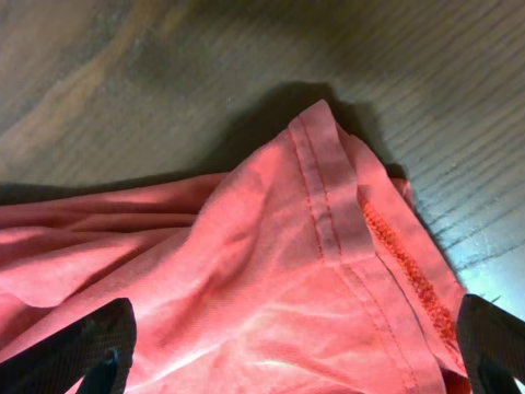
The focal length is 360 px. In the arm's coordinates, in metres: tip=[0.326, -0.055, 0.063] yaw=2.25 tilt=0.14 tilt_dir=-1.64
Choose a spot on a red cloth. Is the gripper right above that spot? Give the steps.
Red cloth: at (272, 262)
Spot straight below the gripper: (303, 260)
Gap right in the image ~ -0.012 m
Gap up in the image ~ -0.002 m
Image right, in the arm's axes = (cos(yaw), sin(yaw)) = (cos(2.25), sin(2.25)) = (-0.628, 0.778)
Image up, in the arm's axes = (-sin(yaw), cos(yaw)) = (-0.778, -0.628)
Move = gap right * image right + gap up * image up = -0.012 * (-0.628, 0.778) + (-0.002) * (-0.778, -0.628) = (0.009, -0.008) m
New position = tip + move = (0.326, -0.055) + (0.009, -0.008) = (0.335, -0.063) m
Distance to move = sqrt(0.009**2 + (-0.008)**2) = 0.012 m
Lined up (within 0.02 m)? 0.012 < 0.02, so yes
